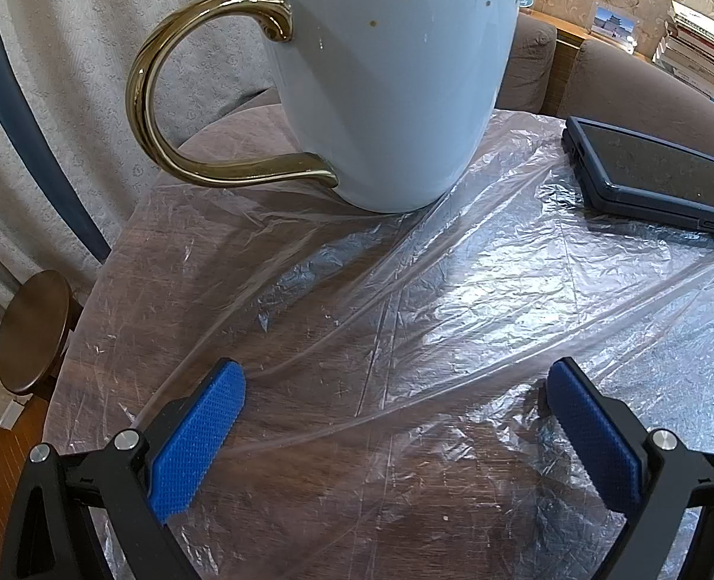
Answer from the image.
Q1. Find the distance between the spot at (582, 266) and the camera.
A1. Around 12.6 centimetres.

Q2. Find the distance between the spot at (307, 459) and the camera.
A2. Around 10.3 centimetres.

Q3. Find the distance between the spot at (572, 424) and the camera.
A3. Around 8.5 centimetres.

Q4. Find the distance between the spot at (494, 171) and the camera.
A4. Around 15.5 centimetres.

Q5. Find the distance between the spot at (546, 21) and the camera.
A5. Around 72.5 centimetres.

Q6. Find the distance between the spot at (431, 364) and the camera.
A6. Around 11.5 centimetres.

